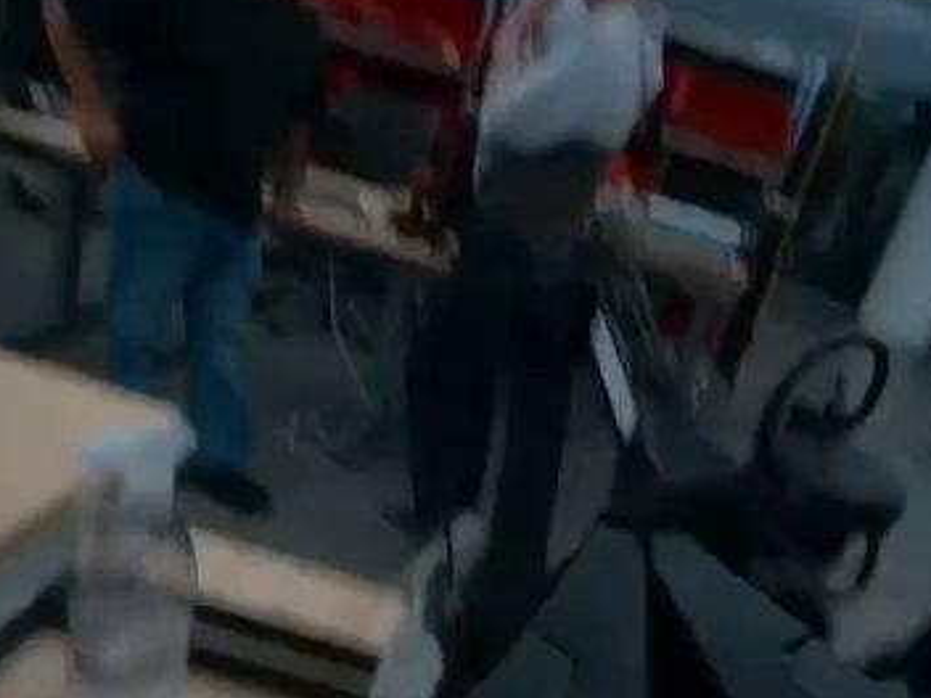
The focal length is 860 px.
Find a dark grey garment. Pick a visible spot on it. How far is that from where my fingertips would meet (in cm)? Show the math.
Where the fingertips would meet: pixel (654, 573), depth ≈ 11.0 cm
Dark grey garment: pixel (535, 191), depth ≈ 221.8 cm
Forward = object depth − fingertip depth = 221.8 − 11.0 = 210.8 cm
Right of the fingertips ≈ -11.3 cm
Down from the fingertips ≈ -61.9 cm
Distance = √(forward² + right² + down²) = √(210.8² + (-11.3)² + (-61.9)²) = 220.0 cm
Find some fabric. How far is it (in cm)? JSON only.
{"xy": [183, 255], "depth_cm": 230.4}
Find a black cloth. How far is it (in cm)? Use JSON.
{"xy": [212, 46], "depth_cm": 211.3}
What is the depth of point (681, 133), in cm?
399.7
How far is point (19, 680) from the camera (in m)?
0.674
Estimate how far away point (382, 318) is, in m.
3.247
